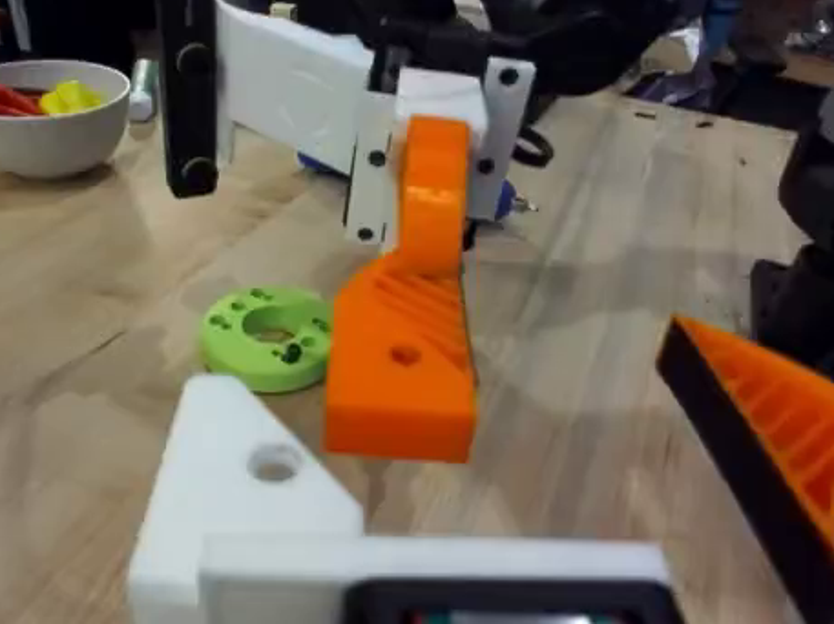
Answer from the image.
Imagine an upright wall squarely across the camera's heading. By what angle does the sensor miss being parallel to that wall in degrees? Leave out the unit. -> 36
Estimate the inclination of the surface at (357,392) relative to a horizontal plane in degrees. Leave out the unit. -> 4
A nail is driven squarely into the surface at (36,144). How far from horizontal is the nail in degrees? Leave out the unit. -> 18
